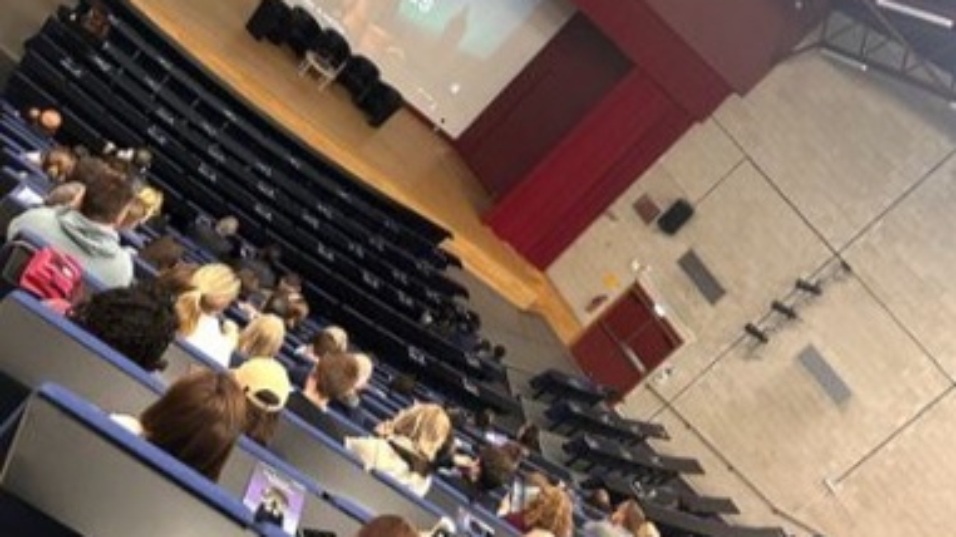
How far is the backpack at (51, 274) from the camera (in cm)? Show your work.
Edge pixels: (24, 264), (80, 291)
Real size ~ 16.0 cm
Apparent size = sqrt((80 - 24)**2 + (291 - 264)**2) = 62 px
Focal length ~ 1320 px
Distance from the camera = focal length * real size / apparent size = 1320 * 16.0 / 62 = 340.6 cm
